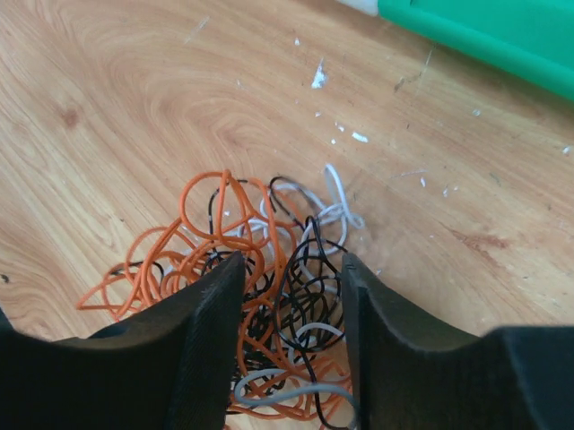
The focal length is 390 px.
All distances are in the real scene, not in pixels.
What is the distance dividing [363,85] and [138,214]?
0.14 meters

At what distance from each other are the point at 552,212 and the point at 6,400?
177mm

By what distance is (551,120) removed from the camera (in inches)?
6.23

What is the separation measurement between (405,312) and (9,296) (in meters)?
0.26

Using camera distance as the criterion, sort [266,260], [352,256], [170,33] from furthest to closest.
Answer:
[170,33] > [266,260] > [352,256]

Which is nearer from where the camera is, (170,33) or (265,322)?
(265,322)

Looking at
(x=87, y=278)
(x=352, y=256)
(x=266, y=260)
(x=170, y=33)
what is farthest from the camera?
(x=170, y=33)

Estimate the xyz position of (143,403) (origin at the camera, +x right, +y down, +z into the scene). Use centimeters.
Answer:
(-2.2, 3.0, 6.2)

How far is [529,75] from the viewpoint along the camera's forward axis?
139 millimetres

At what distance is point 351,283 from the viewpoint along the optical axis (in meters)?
0.12

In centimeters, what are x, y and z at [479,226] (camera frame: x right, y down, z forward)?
(8.2, 0.5, 16.0)

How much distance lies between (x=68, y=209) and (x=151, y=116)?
0.08 metres

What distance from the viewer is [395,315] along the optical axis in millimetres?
84

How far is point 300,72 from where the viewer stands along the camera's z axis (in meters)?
0.21

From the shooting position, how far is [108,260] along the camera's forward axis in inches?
8.93

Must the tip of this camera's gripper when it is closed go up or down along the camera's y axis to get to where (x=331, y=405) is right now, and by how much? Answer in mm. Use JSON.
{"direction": "down", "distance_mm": 63}

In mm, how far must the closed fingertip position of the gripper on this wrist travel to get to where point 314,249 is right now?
35

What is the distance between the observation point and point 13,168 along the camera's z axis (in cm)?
27.5

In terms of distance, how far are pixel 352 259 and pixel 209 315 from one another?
5.9cm

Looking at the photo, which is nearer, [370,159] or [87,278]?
[370,159]

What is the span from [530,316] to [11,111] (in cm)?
34.9

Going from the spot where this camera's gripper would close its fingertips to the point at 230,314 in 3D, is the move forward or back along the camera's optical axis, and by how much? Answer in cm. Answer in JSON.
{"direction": "back", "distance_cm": 2.6}

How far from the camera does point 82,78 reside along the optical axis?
271 mm

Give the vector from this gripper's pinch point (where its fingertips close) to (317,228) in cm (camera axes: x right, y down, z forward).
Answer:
(1.2, -1.2, 3.5)

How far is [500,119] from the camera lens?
0.544 ft

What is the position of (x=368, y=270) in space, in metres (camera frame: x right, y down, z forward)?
(0.025, 0.017, 0.119)
